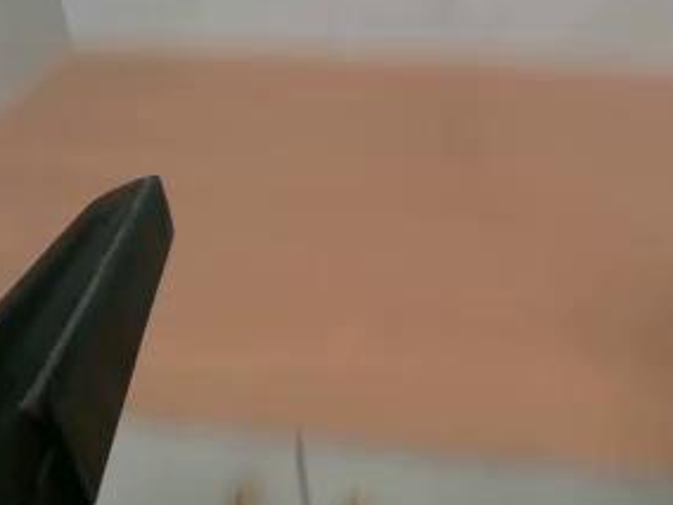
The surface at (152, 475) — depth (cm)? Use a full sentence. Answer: From the viewpoint of this photo, the surface at (152, 475) is 58.4 centimeters away.
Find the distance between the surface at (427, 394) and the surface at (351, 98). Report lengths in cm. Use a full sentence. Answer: The direct distance between the surface at (427, 394) and the surface at (351, 98) works out to 36.4 centimeters.
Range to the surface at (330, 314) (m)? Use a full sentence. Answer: The estimated depth of the surface at (330, 314) from the camera is 0.533 meters.
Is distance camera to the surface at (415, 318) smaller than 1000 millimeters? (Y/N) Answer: Y
